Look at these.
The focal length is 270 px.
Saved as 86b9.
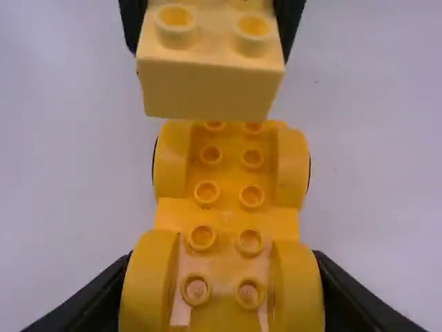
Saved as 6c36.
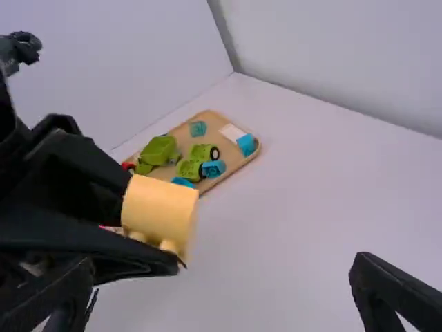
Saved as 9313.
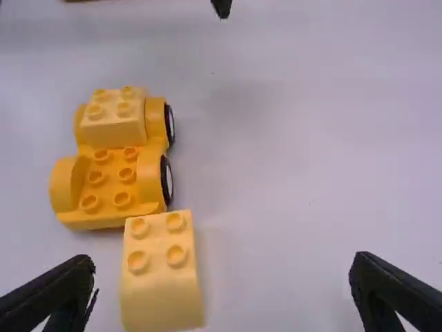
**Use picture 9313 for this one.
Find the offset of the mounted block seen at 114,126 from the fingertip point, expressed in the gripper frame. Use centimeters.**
6 cm left; 3 cm up; 8 cm forward

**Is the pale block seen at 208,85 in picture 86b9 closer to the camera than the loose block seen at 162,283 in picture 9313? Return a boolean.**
true

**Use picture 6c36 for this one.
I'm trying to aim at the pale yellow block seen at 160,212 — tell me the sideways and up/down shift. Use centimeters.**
3 cm left; 0 cm up

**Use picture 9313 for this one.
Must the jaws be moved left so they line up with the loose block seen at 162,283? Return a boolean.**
true

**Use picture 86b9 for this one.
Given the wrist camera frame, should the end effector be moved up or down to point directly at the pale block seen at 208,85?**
up

